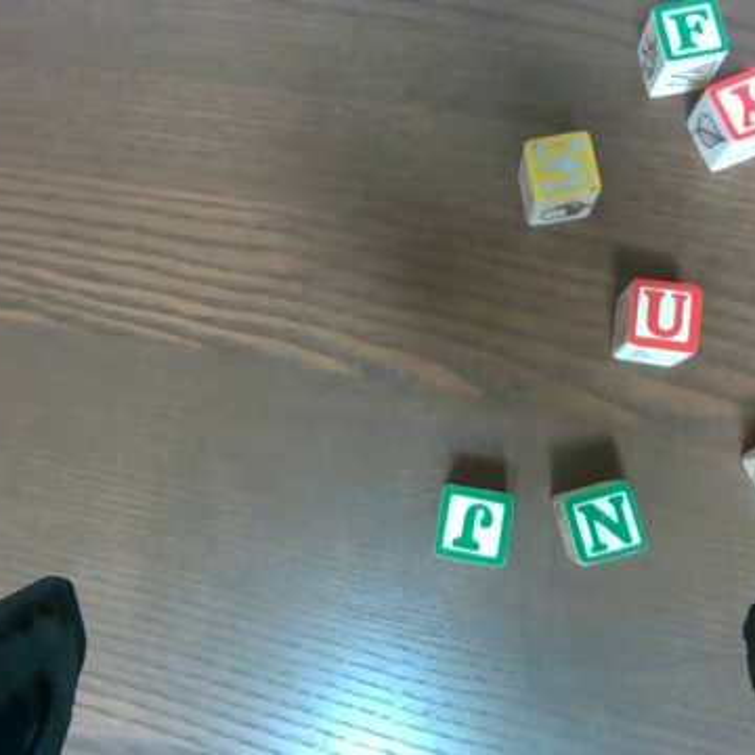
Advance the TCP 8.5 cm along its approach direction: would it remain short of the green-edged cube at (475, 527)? yes
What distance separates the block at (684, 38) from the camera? 31.8 cm
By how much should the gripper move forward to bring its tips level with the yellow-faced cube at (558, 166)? 25.1 cm
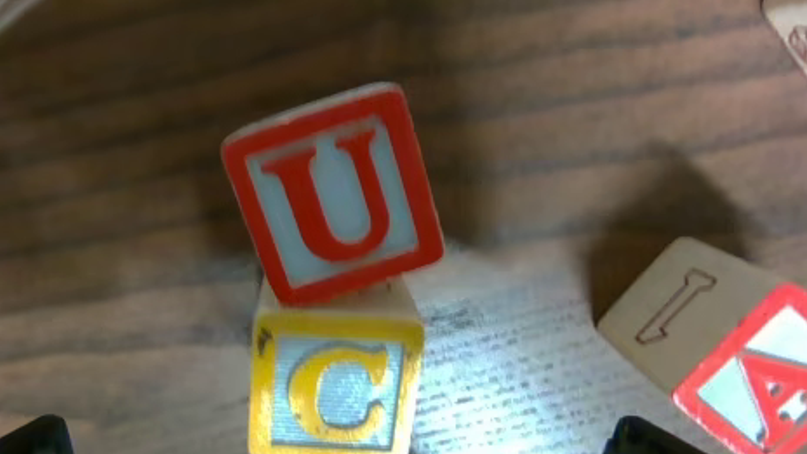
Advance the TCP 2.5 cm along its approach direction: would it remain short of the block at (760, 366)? no
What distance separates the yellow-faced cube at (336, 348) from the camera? 9.8 cm
